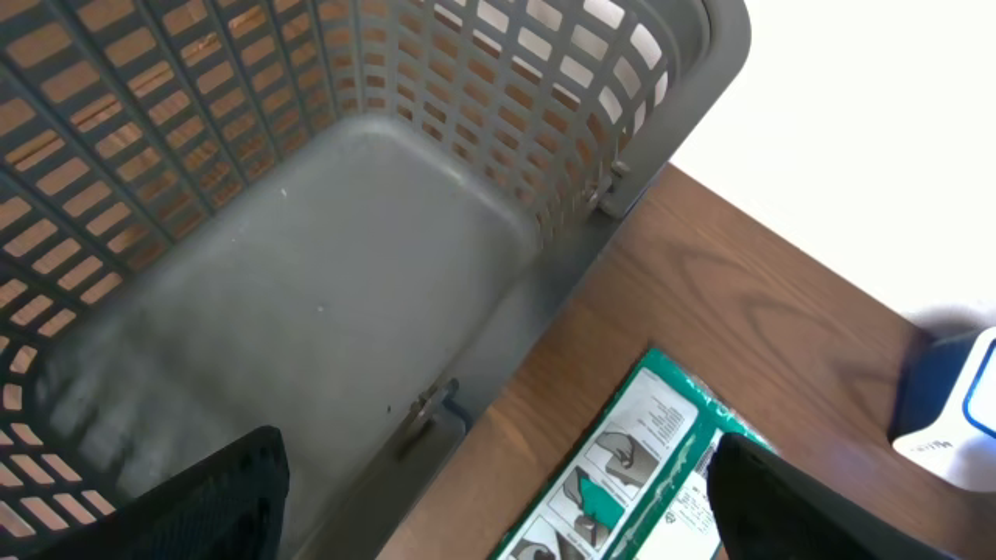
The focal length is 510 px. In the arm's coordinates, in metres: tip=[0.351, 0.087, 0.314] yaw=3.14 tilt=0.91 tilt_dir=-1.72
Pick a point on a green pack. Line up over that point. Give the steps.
Green pack: pixel (620, 507)
Spot straight below the gripper: (421, 504)
Offset right in the image ≈ 0.153 m
Offset up in the image ≈ -0.002 m
Image right, in the arm's axes = (cos(yaw), sin(yaw)) = (cos(3.14), sin(3.14)) = (-1.000, 0.002)
Image up, in the arm's axes = (-sin(yaw), cos(yaw)) = (-0.002, -1.000)
Move = offset right × image right + offset up × image up = 0.153 × (-1.000, 0.002) + (-0.002) × (-0.002, -1.000) = (-0.153, 0.002) m
Goal = tip + move = (0.351, 0.087) + (-0.153, 0.002) = (0.198, 0.089) m
Length of the move = √((-0.153)² + 0.002²) = 0.153 m
Lined up to begin with (within 0.02 m)? 0.153 ≥ 0.02, so no
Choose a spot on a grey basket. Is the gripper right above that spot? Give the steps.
Grey basket: pixel (475, 123)
Spot straight below the gripper: (421, 504)
Offset right in the image ≈ 0.020 m
Offset up in the image ≈ 0.291 m
Image right, in the arm's axes = (cos(yaw), sin(yaw)) = (cos(3.14), sin(3.14)) = (-1.000, 0.002)
Image up, in the arm's axes = (-sin(yaw), cos(yaw)) = (-0.002, -1.000)
Move = offset right × image right + offset up × image up = 0.020 × (-1.000, 0.002) + 0.291 × (-0.002, -1.000) = (-0.021, -0.291) m
Goal = tip + move = (0.351, 0.087) + (-0.021, -0.291) = (0.330, -0.204) m
Length of the move = √((-0.021)² + (-0.291)²) = 0.292 m
Lined up (within 0.02 m)? 0.292 ≥ 0.02, so no
